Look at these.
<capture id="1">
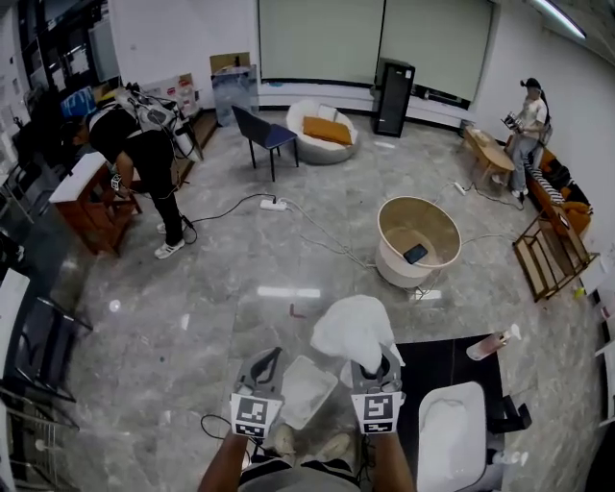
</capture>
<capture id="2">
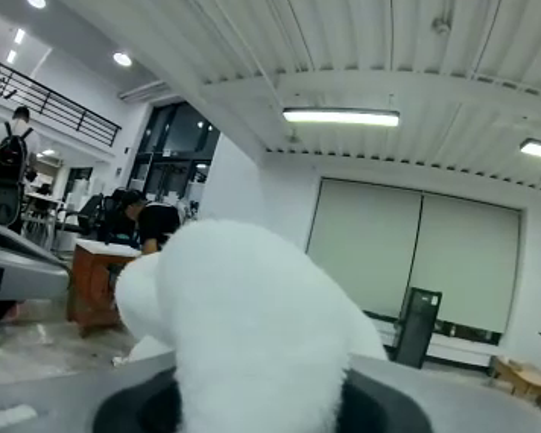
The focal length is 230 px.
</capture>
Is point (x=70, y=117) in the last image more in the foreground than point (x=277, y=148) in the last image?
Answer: No
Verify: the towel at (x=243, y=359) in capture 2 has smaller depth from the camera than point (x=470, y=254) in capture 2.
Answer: Yes
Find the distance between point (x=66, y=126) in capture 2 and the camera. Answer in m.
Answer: That's 5.50 m.
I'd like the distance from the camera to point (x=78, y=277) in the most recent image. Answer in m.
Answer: Somewhere near 1.59 m.
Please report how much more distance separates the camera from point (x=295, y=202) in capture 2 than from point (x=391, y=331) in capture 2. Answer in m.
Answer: Approximately 1.05 m.
